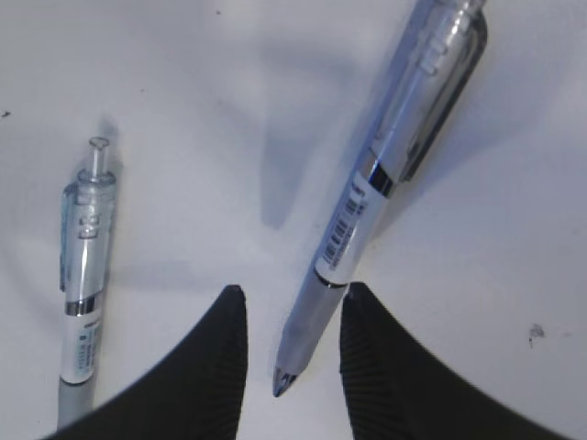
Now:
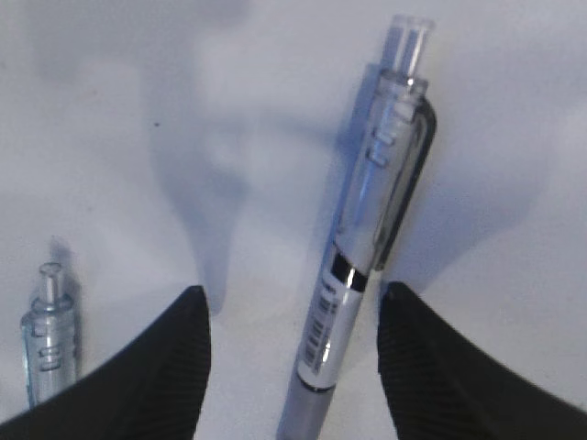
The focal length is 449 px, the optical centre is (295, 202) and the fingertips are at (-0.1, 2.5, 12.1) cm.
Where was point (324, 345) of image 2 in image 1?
[345, 243]
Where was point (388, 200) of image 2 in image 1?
[429, 111]
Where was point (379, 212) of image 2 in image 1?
[419, 121]
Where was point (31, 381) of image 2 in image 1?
[67, 249]
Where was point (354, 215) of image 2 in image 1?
[394, 122]
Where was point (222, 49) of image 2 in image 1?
out of view
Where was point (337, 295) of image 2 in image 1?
[366, 197]
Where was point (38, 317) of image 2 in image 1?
[83, 186]
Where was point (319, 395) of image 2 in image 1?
[332, 290]
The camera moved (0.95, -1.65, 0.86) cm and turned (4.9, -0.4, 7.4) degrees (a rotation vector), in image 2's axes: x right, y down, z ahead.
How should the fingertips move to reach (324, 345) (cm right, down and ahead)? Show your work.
In image 1: (345, 243)
Lens distortion: small
With the camera's turn undone = (345, 243) rotated by (-4.9, 0.4, -7.4) degrees = (356, 275)
Parallax in y = 275 − 345 = -70 px
Pixels from centre = 275 − 202 = 73 px
Depth = (focal length × move down − pixels from centre × move ahead) ÷ parallax = (449 × (-1.65) − 73 × 0.86) ÷ (-70) = (-740.85 − 62.78) ÷ (-70) = -803.63 ÷ (-70) = 11.5 cm
Right of the camera = (x − centre x) × depth ÷ focal length = (324 − 295) × 11.5 ÷ 449 = 0.7 cm
Down from the camera = (y − centre y) × depth ÷ focal length = (345 − 202) × 11.5 ÷ 449 = 3.7 cm
Offset = (right, down, depth) − fingertips = (0.7, 3.7, 11.5) − (-0.1, 2.5, 12.1) = (0.8, 1.2, -0.6) cm
Between the fingers? yes
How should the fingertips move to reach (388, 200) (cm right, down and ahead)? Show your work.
In image 1: (429, 111)
Lens distortion: small
With the camera's turn undone = (429, 111) rotated by (-4.9, 0.4, -7.4) degrees = (420, 134)
Parallax in y = 134 − 200 = -66 px
Pixels from centre = 134 − 202 = -68 px
Depth = (focal length × move down − pixels from centre × move ahead) ÷ parallax = (449 × (-1.65) − (-68) × 0.86) ÷ (-66) = (-740.85 − (-58.48)) ÷ (-66) = -682.37 ÷ (-66) = 10.3 cm
Right of the camera = (x − centre x) × depth ÷ focal length = (388 − 295) × 10.3 ÷ 449 = 2.1 cm
Down from the camera = (y − centre y) × depth ÷ focal length = (200 − 202) × 10.3 ÷ 449 = 0.0 cm
Offset = (right, down, depth) − fingertips = (2.1, 0.0, 10.3) − (-0.1, 2.5, 12.1) = (2.2, -2.5, -1.8) cm
Between the fingers? no
